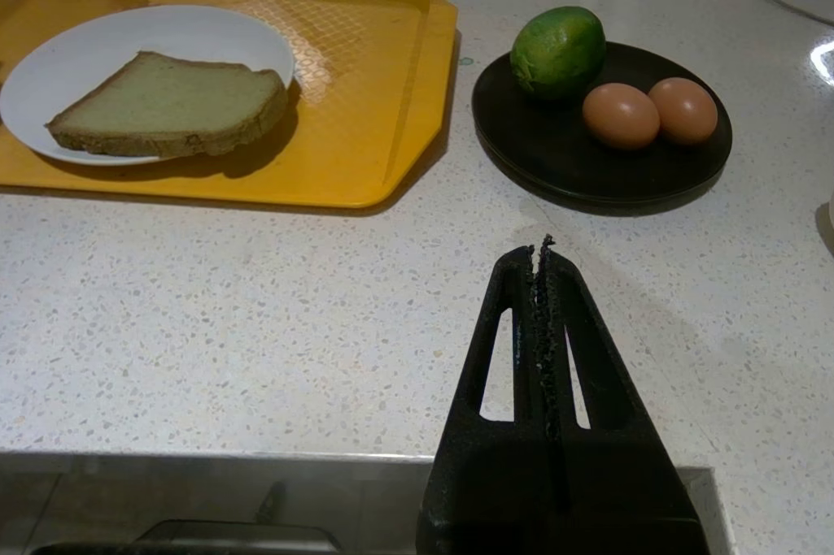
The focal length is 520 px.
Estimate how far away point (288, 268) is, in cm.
32.6
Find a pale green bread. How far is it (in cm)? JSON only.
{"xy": [175, 108], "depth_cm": 36.6}
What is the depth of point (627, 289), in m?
0.335
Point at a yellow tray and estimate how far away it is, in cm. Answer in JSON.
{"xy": [341, 149], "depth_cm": 38.9}
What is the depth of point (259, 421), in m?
0.270
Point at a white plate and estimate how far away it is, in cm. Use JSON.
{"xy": [200, 33], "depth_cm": 43.9}
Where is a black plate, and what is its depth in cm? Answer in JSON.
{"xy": [540, 145], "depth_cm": 38.5}
